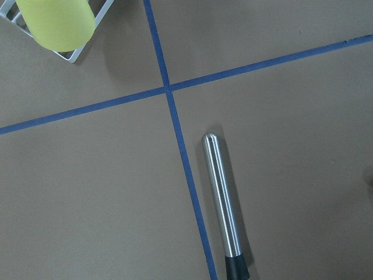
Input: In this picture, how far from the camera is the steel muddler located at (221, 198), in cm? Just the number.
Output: 38.0
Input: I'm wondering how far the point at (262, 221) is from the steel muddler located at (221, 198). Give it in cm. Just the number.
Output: 7.2
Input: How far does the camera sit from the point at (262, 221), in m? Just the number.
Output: 0.394
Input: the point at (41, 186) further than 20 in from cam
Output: No.
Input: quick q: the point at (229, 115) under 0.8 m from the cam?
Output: Yes.
